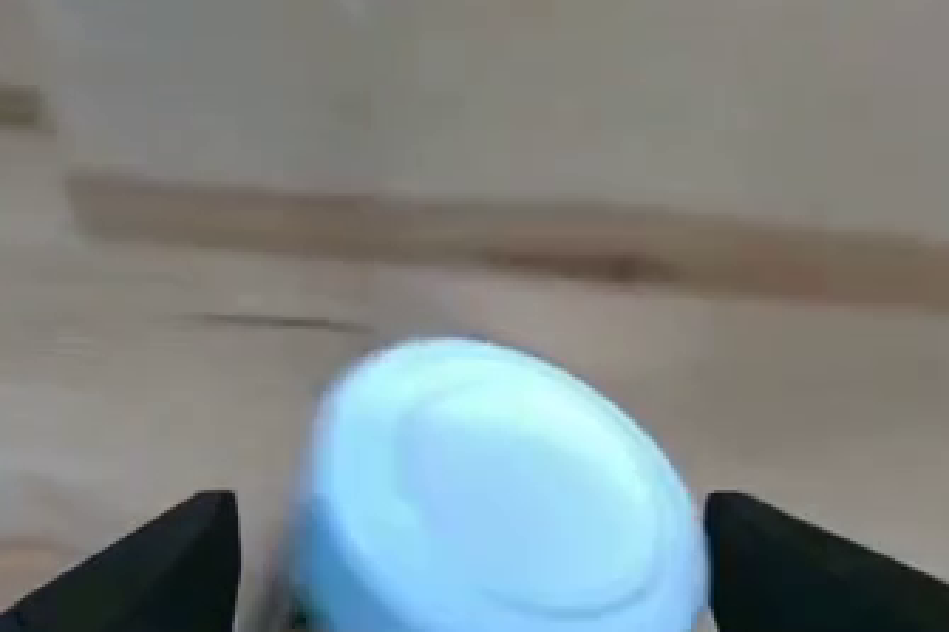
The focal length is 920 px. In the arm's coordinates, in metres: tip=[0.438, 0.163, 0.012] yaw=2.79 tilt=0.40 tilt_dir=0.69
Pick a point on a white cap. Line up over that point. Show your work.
White cap: at (502, 551)
Where the gripper would land: (478, 529)
Gap right in the picture ~ 0.004 m
Gap up in the picture ~ 0.008 m (measured parallel to the ground, though from here the point appears below the landing spot)
Picture right, in the arm's axes = (cos(yaw), sin(yaw)) = (cos(2.79), sin(2.79)) = (-0.939, 0.344)
Picture up, in the arm's axes = (-sin(yaw), cos(yaw)) = (-0.344, -0.939)
Move = gap right * picture right + gap up * picture up = 0.004 * (-0.939, 0.344) + 0.008 * (-0.344, -0.939) = (-0.007, -0.006) m
New position = tip + move = (0.438, 0.163) + (-0.007, -0.006) = (0.431, 0.157) m
Length of the move = sqrt((-0.007)**2 + (-0.006)**2) = 0.009 m
Lined up to begin with (within 0.02 m)? 0.009 < 0.02, so yes
